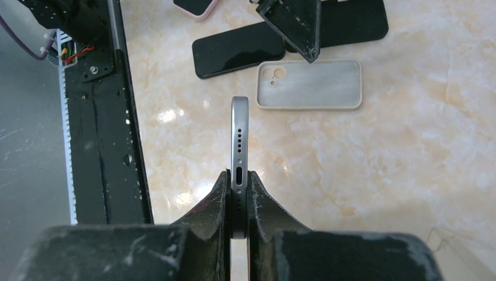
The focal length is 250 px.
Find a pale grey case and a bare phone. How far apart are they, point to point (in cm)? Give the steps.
Pale grey case: at (300, 85), depth ≈ 38.3 cm
Bare phone: at (231, 51), depth ≈ 40.9 cm
Difference in the image plane ≈ 12.2 cm
Depth difference = 40.9 − 38.3 = 2.6 cm
Total distance = √(difference in the image plane² + depth difference²) = √(12.2² + 2.6²) = 12.5 cm
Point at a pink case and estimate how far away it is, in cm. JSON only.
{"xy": [200, 17], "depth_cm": 43.5}
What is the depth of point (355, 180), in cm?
34.2
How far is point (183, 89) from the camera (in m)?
0.422
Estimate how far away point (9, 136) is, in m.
0.463
